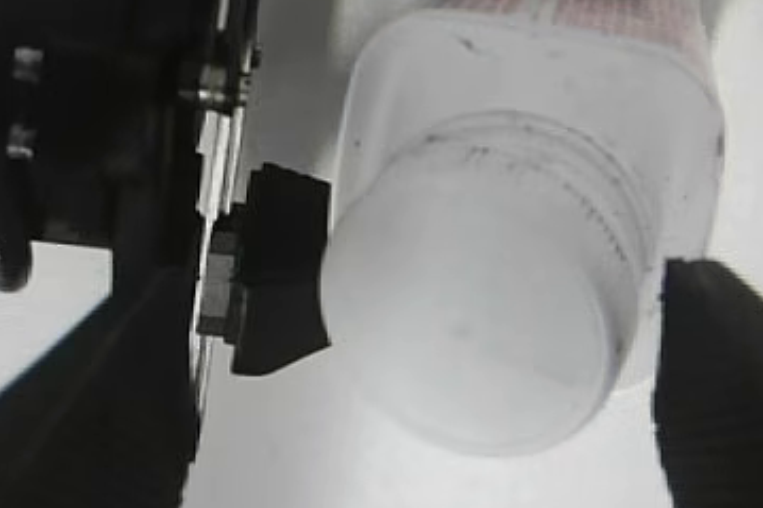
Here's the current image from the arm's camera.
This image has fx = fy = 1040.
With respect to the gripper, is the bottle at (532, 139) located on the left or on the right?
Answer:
right
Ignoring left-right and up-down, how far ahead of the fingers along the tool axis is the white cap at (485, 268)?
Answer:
0.5 cm
